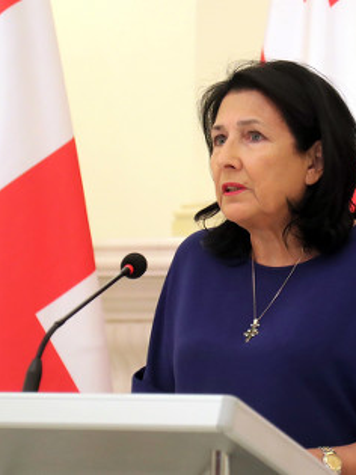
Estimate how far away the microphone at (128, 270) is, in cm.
346.8
